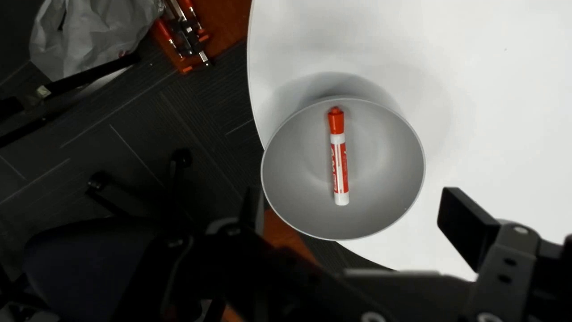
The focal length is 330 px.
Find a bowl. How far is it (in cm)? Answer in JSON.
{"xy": [389, 192], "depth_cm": 39.7}
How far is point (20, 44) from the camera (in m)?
1.085
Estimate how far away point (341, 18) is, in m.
0.331
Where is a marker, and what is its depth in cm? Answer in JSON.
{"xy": [340, 161], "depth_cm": 38.8}
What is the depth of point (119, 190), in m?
1.314
